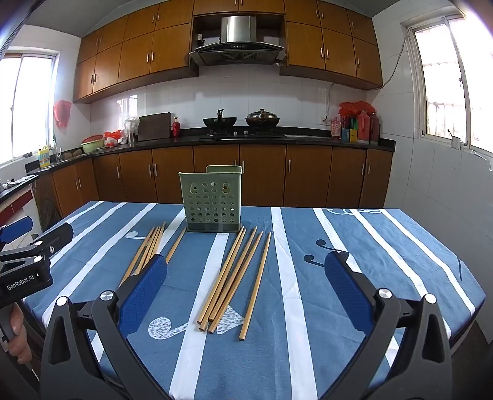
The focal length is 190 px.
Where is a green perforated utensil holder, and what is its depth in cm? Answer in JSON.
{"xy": [211, 193], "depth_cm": 40.4}
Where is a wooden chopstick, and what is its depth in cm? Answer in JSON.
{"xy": [266, 247], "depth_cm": 38.0}
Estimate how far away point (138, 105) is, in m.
1.818
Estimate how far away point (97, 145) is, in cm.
169.7
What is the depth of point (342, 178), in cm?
158.8
